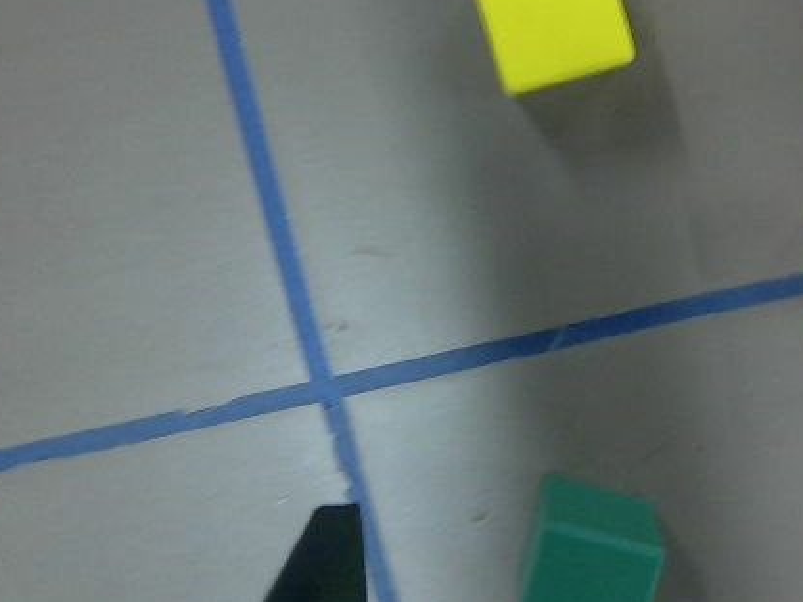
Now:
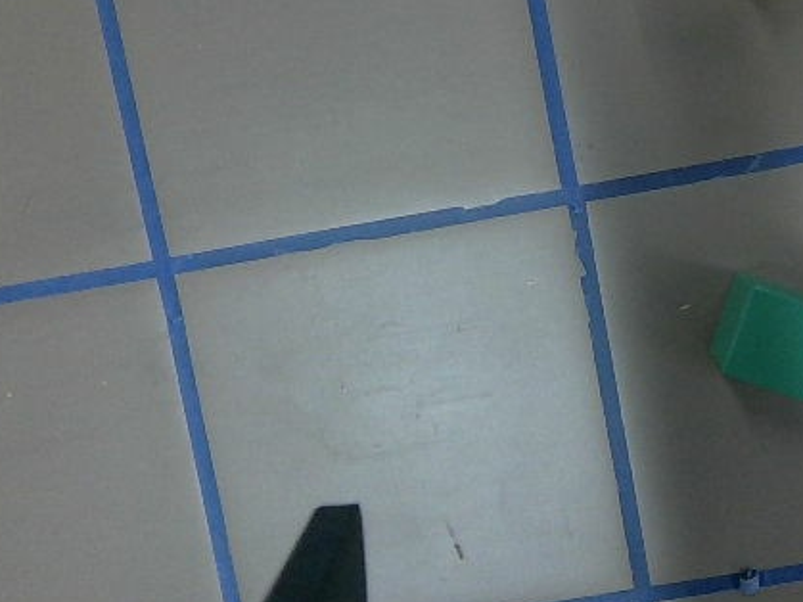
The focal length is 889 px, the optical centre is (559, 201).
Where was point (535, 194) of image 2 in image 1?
[276, 390]
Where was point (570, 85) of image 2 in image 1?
[312, 250]
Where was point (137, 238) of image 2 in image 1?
out of view
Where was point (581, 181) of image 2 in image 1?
[335, 370]
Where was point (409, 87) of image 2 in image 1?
[100, 261]
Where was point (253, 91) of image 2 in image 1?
out of view
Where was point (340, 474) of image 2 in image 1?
out of view
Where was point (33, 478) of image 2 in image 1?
out of view
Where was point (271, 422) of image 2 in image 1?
out of view
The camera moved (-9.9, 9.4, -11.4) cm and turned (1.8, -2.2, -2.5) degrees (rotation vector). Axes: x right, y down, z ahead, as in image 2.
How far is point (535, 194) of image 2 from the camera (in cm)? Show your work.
Match in image 1: (276, 390)
Lens distortion: small
Without the rotation = (276, 390) rotated by (-1.8, 2.2, 2.5) degrees = (303, 405)
Parallax in x = 303 - 535 = -232 px
Pixels from centre = 303 - 559 = -256 px
Depth = (focal length * move right - pixels from centre * move ahead) / parallax = (889 * (-9.9) - (-256) * (-11.4)) / (-232) = (-8801.1 - 2918.4) / (-232) = -11719.5 / (-232) = 50.5 cm
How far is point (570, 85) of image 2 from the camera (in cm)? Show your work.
Match in image 1: (312, 250)
Lens distortion: small
Without the rotation = (312, 250) rotated by (-1.8, 2.2, 2.5) degrees = (345, 267)
Parallax in x = 345 - 570 = -225 px
Pixels from centre = 345 - 559 = -214 px
Depth = (focal length * move right - pixels from centre * move ahead) / parallax = (889 * (-9.9) - (-214) * (-11.4)) / (-225) = (-8801.1 - 2439.6) / (-225) = -11240.7 / (-225) = 50.0 cm
